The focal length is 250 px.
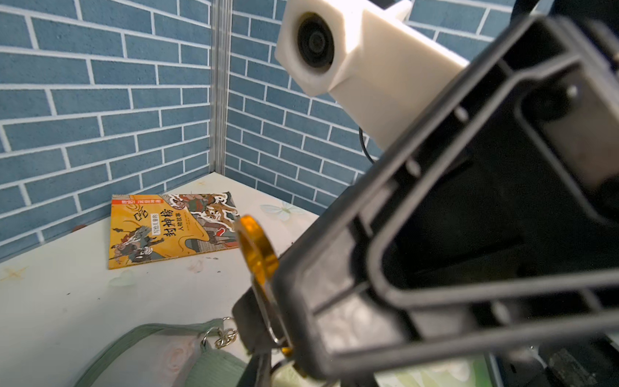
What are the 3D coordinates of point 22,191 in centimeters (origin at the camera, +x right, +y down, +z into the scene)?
(-42.9, -0.3, 36.3)

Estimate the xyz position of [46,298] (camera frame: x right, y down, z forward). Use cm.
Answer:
(-34.3, 12.7, 30.9)

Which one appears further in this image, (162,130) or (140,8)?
(162,130)

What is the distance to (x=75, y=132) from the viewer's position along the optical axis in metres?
0.405

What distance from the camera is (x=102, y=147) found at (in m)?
0.450

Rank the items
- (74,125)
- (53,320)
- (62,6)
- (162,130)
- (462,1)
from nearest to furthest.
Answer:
(53,320) < (62,6) < (74,125) < (462,1) < (162,130)

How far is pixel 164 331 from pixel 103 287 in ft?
0.384

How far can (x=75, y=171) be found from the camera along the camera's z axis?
0.421 m

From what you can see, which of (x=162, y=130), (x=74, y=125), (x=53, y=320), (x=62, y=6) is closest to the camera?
(x=53, y=320)

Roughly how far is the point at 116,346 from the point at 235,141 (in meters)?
0.530

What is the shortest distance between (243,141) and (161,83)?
231 mm

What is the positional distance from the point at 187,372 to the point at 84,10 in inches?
19.57

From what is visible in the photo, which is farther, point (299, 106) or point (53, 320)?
point (299, 106)

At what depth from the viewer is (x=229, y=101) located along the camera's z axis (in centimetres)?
67.6

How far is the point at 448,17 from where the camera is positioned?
454 mm

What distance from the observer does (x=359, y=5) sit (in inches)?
3.56

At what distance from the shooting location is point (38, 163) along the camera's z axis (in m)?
0.372

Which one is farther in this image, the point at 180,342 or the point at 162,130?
the point at 162,130

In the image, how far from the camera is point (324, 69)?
0.335 feet

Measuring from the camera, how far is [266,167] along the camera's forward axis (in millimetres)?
704

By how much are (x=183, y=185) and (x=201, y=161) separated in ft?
0.352

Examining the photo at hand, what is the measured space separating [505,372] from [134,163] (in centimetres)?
75.2

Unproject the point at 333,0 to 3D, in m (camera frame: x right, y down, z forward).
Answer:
(0.008, -0.061, 0.088)
